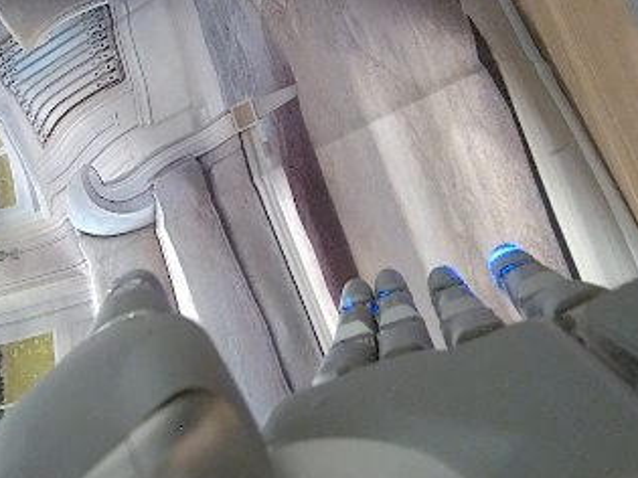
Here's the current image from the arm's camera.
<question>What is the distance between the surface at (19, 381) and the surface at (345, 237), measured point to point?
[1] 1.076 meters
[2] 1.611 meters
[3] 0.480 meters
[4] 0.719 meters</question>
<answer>3</answer>
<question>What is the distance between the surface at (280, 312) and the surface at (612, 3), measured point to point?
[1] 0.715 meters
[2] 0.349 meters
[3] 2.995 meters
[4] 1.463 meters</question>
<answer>2</answer>
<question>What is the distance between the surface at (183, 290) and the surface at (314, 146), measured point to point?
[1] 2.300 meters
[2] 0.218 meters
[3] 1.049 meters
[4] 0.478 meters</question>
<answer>2</answer>
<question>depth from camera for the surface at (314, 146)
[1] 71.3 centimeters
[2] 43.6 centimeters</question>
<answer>2</answer>
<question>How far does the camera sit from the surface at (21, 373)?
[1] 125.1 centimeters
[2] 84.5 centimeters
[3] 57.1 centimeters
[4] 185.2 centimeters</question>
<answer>3</answer>
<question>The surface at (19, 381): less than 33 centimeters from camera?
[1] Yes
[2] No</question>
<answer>2</answer>
